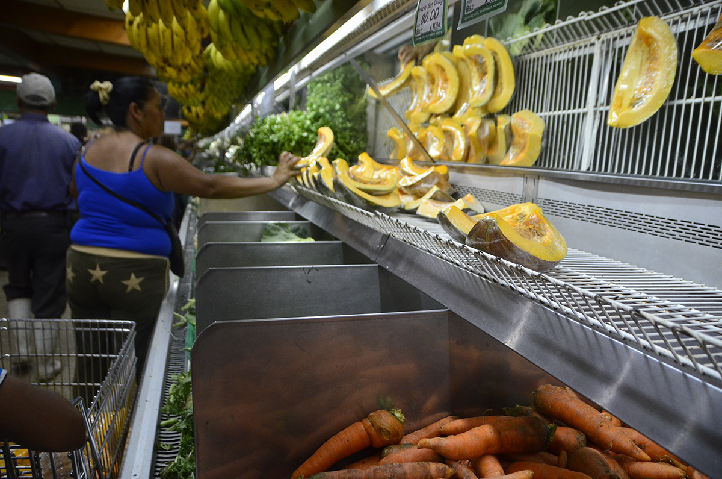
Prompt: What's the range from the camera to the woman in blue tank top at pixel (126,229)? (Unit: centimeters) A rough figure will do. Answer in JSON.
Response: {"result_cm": 237}

